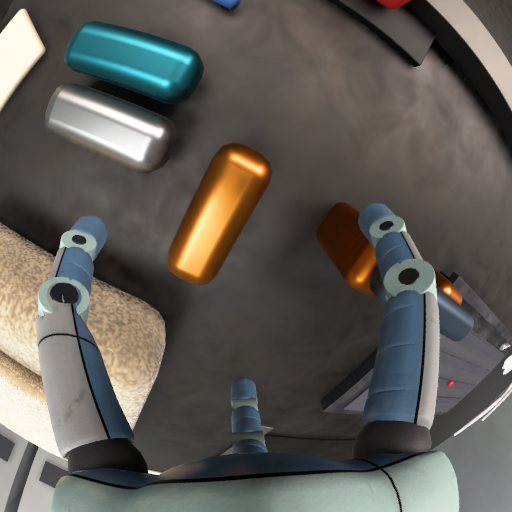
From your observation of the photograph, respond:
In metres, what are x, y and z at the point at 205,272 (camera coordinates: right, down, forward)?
(-0.043, 0.014, 0.211)

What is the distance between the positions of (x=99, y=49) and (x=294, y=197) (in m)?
0.22

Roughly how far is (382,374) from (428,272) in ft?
0.12

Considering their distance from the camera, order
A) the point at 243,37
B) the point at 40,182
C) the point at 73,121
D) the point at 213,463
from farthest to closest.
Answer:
the point at 40,182
the point at 243,37
the point at 73,121
the point at 213,463

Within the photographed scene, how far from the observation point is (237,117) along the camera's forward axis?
0.20m

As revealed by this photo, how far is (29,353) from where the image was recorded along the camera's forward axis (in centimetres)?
15.5

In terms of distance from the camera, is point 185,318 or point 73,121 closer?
point 73,121

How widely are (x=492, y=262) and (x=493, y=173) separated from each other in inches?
6.34

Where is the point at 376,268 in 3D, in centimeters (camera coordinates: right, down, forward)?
(7.9, 0.8, 15.3)

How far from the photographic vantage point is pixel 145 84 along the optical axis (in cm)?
14.2

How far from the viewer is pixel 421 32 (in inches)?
5.81

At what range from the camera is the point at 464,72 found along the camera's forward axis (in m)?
0.17

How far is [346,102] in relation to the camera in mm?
197

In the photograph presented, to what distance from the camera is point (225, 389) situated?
36.2 cm

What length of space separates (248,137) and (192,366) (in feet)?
1.00

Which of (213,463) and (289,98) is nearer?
(213,463)

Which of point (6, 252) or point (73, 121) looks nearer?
point (73, 121)

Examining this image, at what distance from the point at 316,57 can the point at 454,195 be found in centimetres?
23.2

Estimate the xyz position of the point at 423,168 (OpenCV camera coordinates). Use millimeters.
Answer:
(188, -98, 228)

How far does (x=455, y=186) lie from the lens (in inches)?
9.40

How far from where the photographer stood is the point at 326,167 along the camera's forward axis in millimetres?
225

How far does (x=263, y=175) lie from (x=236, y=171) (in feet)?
0.07

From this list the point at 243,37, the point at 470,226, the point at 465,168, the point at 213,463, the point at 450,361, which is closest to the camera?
the point at 213,463
